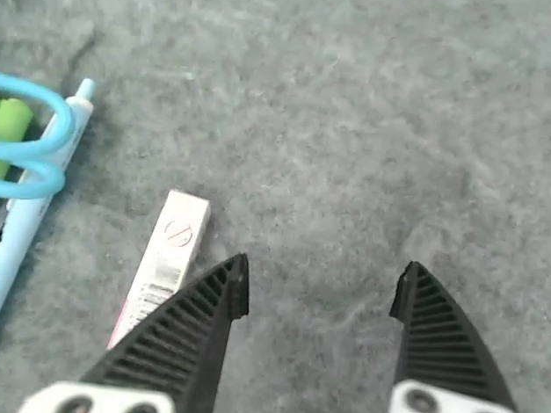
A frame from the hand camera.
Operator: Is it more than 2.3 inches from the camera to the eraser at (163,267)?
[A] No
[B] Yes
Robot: [B] Yes
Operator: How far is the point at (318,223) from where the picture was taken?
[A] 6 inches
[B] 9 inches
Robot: [A] 6 inches
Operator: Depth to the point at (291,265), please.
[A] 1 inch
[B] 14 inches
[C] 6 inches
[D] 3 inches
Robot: [C] 6 inches
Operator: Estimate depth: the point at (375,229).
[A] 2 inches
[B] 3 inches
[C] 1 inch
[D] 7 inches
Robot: [D] 7 inches
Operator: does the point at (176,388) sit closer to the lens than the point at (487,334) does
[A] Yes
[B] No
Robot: [A] Yes
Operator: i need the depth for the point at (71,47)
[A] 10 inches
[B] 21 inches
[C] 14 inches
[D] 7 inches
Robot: [D] 7 inches
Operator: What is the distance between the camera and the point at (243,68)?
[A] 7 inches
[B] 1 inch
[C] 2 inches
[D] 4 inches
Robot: [A] 7 inches
